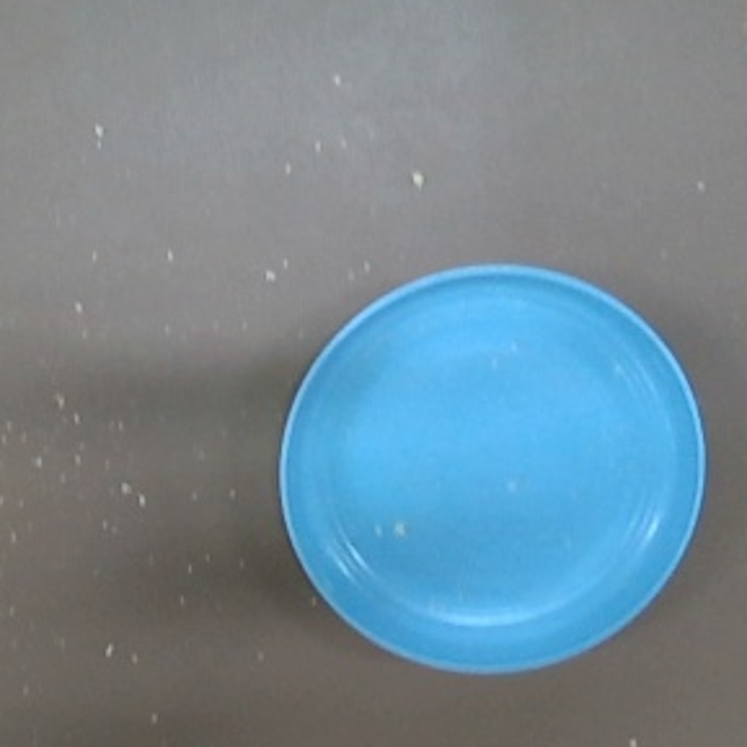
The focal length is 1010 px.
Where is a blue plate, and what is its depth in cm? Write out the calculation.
Position in the image: (494, 443)
Edge pixels: (283, 469), (704, 469)
Apparent span = 704 - 283 = 421 px
True span ≈ 19.8 cm
Distance from the camera = focal length · true span / apparent span = 1010 · 19.8 / 421 = 47.5 cm
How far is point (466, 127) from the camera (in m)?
0.456
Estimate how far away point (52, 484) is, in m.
0.509
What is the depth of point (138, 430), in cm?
50.0
